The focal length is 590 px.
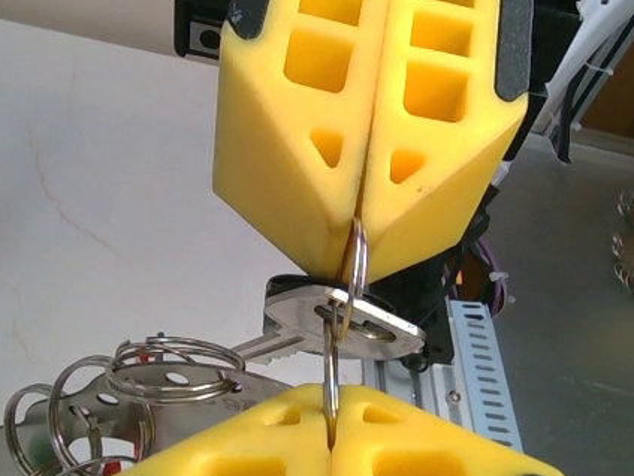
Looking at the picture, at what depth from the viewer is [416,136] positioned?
8.6 centimetres

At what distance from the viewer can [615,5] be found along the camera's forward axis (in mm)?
398

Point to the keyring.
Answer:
[356,264]

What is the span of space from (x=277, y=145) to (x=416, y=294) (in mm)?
453

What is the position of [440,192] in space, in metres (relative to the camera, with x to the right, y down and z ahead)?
(0.018, -0.007, 0.085)

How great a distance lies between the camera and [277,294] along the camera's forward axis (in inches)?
3.81

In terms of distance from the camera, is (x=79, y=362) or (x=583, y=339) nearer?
(x=79, y=362)

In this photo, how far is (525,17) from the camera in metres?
0.10

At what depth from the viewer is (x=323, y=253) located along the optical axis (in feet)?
0.28

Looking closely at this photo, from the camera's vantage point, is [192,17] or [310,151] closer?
[310,151]

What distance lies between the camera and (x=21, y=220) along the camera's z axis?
0.50 meters

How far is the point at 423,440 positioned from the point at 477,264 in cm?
53.6

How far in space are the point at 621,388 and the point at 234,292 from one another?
36.1 centimetres

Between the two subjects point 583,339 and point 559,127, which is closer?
point 583,339

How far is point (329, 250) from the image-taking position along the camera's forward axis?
8.4 cm

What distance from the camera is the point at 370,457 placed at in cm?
7.2

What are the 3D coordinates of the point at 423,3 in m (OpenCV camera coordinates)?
(0.018, -0.039, 0.095)

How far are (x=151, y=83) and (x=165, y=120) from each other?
7.0 cm
